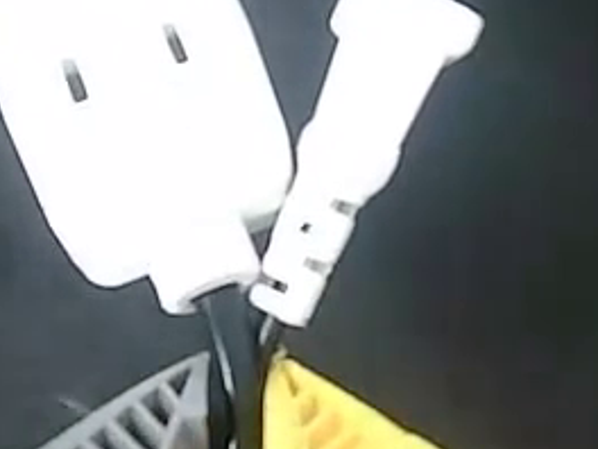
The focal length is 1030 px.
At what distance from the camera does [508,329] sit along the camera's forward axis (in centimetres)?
23.8

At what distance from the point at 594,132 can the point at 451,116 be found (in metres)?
0.031

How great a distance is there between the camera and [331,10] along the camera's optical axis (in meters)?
0.226

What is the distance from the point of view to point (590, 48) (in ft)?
0.737

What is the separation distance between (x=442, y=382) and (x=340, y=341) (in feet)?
0.084

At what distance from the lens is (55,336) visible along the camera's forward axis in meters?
0.244

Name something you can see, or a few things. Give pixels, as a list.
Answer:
- two-prong plug (383, 91)
- white outlet socket (112, 57)

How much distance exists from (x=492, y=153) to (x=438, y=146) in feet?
0.040

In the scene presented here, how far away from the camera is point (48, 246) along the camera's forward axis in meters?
0.240

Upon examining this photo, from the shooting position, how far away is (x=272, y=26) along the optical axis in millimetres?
228

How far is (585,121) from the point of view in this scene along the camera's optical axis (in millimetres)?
228

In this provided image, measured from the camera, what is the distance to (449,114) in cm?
23.0

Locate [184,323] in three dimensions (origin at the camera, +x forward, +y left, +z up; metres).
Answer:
(0.242, 0.027, -0.023)

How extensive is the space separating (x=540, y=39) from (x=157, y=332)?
0.110 meters

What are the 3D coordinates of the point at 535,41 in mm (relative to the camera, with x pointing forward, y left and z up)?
(225, -52, 40)
